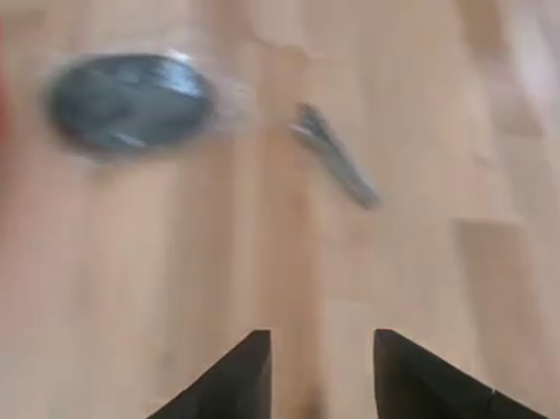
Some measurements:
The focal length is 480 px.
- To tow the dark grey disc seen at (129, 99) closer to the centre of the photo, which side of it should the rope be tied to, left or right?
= right
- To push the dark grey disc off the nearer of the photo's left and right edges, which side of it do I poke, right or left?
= right
